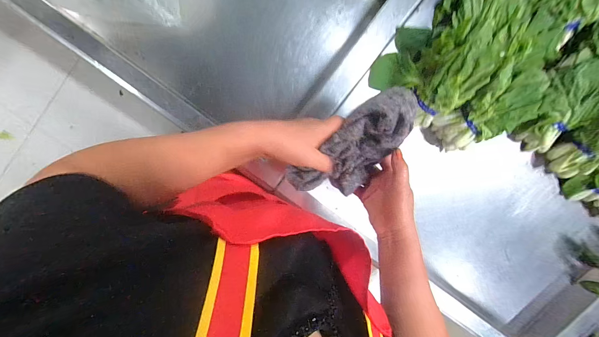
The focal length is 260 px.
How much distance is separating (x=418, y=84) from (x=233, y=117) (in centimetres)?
40.2

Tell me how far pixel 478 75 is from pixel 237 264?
20.82 inches

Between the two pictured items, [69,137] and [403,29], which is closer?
[403,29]

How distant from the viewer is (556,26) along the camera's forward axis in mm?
521

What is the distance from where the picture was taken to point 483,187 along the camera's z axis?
696 mm

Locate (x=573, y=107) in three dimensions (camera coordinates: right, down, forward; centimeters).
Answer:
(56.7, -12.5, 54.7)

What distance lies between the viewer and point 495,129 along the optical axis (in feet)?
1.818

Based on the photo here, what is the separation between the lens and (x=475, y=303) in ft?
2.493

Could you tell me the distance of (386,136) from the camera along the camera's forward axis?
1.183 ft

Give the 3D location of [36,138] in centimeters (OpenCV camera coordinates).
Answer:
(-120.1, -13.5, 120.7)

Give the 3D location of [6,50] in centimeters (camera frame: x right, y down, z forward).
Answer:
(-133.6, -53.9, 120.6)

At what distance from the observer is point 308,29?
1.941ft

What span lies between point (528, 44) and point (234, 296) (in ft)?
2.243

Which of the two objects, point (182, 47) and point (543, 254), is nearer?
point (182, 47)

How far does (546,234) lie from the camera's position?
28.64 inches

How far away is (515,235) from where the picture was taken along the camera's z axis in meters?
0.724

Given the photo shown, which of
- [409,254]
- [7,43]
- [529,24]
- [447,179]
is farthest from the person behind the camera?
[7,43]

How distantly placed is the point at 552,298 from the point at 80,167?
44.28 inches

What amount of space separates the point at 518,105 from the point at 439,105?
0.147 metres

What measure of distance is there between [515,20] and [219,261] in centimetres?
67.6

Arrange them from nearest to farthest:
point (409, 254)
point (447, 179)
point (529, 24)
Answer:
point (409, 254), point (529, 24), point (447, 179)

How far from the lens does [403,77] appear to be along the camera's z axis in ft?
1.752
